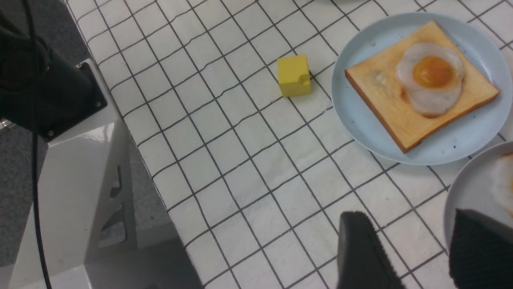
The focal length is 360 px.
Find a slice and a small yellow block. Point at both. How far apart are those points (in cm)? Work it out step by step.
Slice: at (371, 75), depth ≈ 41.7 cm
Small yellow block: at (293, 65), depth ≈ 42.3 cm
Gap in the image plane ≈ 9.0 cm
Depth gap = 42.3 - 41.7 = 0.6 cm
Distance = sqrt(gap in the image plane^2 + depth gap^2) = sqrt(9.0^2 + 0.6^2) = 9.0 cm
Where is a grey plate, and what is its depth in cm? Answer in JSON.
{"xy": [469, 196], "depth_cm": 37.0}
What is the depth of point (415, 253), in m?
0.37
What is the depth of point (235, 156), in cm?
43.7
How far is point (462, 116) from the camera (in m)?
0.40
